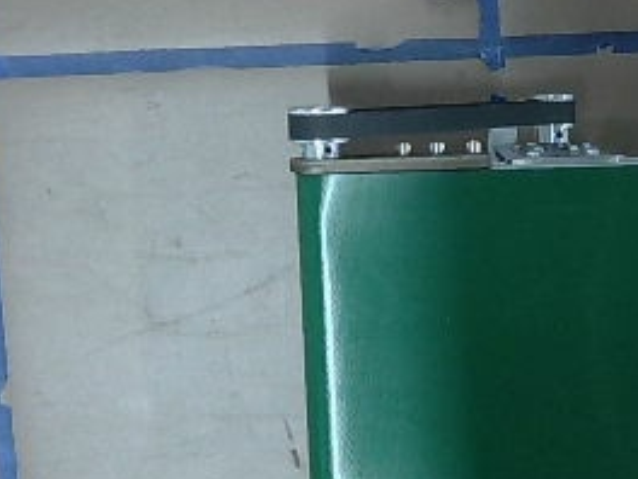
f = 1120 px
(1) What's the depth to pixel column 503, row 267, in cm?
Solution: Roughly 45.7 cm
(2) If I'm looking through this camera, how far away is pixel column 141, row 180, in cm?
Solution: Roughly 53.4 cm
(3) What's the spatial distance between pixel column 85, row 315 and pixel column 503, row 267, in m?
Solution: Roughly 0.208 m
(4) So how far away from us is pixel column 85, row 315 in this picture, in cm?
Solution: Roughly 54.8 cm
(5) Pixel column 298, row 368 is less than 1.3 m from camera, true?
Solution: Yes
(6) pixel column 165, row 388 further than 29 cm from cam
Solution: Yes
